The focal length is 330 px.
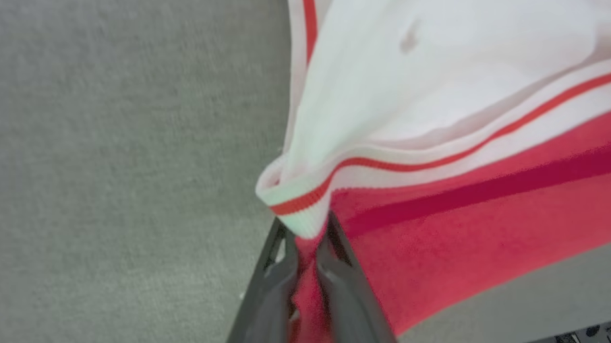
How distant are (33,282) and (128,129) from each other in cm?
8.9

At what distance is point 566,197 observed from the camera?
5.99 inches

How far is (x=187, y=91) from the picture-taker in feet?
0.430

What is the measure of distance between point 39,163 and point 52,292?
6.2 centimetres

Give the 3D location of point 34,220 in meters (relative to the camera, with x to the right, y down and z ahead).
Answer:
(-0.118, 0.021, 0.143)

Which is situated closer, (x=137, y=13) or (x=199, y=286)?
(x=137, y=13)

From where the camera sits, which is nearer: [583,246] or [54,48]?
[54,48]

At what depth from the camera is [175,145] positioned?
0.137 m

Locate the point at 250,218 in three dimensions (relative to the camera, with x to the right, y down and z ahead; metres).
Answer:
(-0.024, 0.020, 0.146)

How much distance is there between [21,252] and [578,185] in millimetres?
257

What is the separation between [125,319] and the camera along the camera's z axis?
16.2 cm

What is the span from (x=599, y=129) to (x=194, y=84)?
18.0cm

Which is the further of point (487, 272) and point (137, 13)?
point (487, 272)

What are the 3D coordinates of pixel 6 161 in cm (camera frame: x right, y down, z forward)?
(-12.6, -0.4, 13.7)

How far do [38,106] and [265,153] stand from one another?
0.093 m

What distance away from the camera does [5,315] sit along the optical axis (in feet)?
0.514

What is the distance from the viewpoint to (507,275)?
0.161m

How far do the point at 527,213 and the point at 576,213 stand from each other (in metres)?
0.027

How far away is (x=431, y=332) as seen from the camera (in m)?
0.172

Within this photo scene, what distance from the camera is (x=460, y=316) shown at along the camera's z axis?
0.170m

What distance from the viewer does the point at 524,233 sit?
0.503 ft
